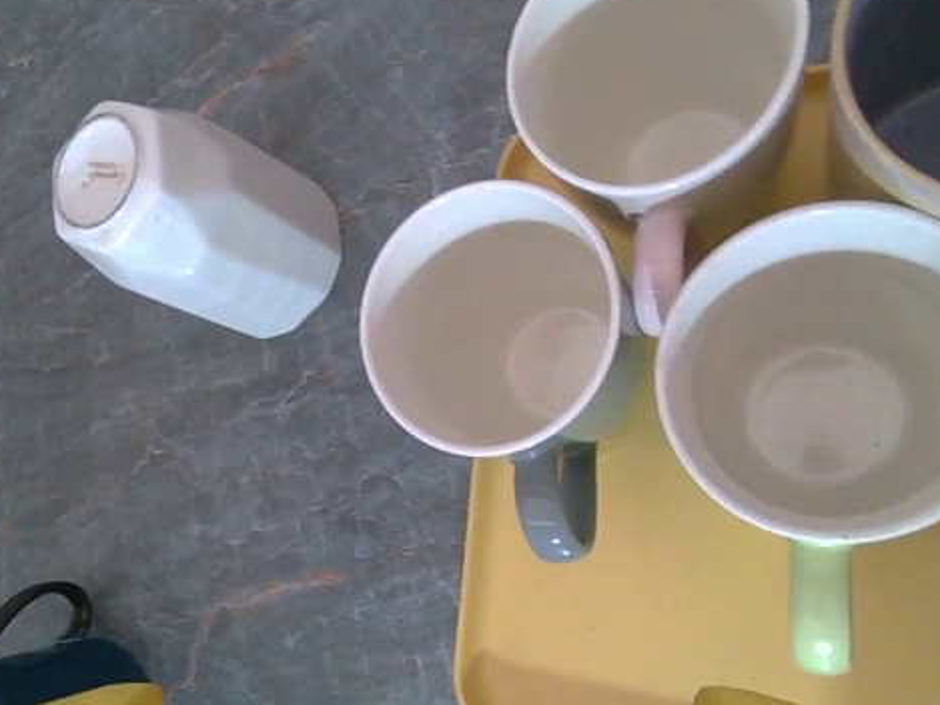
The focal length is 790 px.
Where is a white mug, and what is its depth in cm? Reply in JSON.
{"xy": [199, 219], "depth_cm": 30.0}
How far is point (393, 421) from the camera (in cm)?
35.8
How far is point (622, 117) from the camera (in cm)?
28.1
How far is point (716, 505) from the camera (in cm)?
29.1
